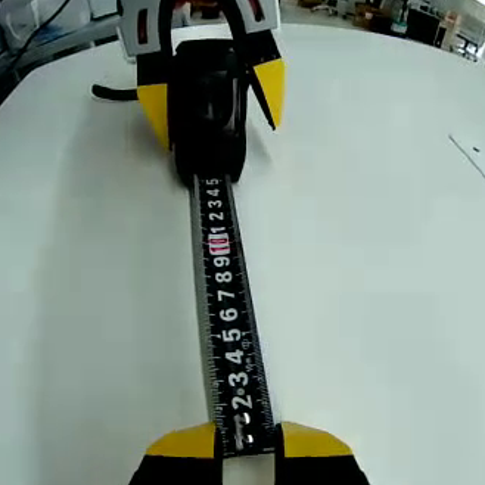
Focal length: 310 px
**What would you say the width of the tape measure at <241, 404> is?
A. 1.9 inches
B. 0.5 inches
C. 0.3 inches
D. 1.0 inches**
D

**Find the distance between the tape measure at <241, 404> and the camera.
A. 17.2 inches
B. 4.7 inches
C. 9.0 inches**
B

